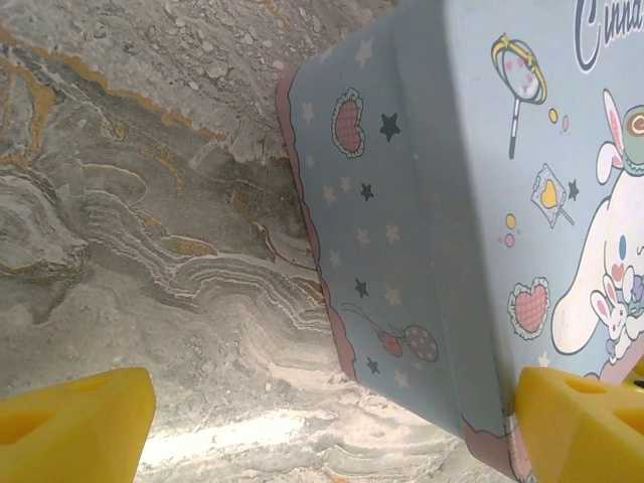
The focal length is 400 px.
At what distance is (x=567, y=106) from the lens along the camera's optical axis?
96 millimetres

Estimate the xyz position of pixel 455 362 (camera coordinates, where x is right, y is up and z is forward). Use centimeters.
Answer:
(3.3, -3.0, 9.7)

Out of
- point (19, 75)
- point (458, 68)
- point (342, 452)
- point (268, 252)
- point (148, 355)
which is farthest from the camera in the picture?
point (342, 452)

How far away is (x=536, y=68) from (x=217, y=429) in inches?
5.36

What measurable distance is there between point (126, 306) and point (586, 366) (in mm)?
133

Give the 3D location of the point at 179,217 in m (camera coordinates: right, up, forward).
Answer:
(-0.042, 0.007, 0.118)

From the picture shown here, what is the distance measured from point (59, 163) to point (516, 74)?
0.364ft

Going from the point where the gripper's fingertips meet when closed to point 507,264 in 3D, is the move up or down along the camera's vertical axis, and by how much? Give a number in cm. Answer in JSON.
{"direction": "up", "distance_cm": 3.0}

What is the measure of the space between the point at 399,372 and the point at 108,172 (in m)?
0.10

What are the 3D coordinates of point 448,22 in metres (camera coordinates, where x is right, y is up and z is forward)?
(0.023, 0.040, 0.071)

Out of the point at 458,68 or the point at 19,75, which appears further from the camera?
the point at 19,75

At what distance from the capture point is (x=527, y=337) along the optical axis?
3.62 inches

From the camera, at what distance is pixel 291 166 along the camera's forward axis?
0.14 meters

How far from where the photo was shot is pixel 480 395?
0.09 m

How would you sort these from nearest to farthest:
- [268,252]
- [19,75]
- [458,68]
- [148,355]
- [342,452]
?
[458,68] → [19,75] → [148,355] → [268,252] → [342,452]

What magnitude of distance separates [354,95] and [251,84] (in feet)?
0.15

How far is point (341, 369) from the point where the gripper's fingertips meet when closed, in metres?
0.07

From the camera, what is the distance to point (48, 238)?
0.10 metres

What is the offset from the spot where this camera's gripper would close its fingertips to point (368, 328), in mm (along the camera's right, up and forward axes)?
(14, 6, 36)

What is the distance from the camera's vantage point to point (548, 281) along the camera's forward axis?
0.10m

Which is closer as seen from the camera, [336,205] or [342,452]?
[336,205]

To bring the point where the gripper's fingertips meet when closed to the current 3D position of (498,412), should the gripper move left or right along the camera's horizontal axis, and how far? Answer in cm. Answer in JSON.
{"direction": "right", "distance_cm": 4.0}

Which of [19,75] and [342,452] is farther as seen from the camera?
[342,452]

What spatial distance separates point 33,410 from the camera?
2.83 inches

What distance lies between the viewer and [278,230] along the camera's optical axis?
0.14m

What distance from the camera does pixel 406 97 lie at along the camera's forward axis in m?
0.08

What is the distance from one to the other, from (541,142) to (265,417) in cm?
12.1
